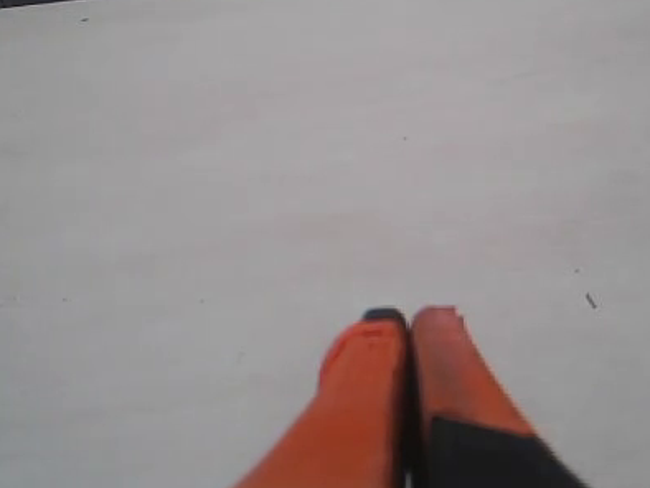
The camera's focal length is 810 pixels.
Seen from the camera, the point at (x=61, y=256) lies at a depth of 42 cm.
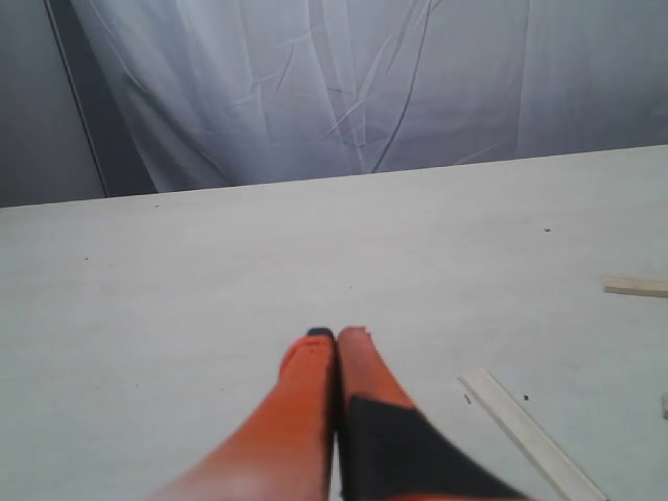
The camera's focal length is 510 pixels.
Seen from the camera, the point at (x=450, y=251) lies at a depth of 52 cm.
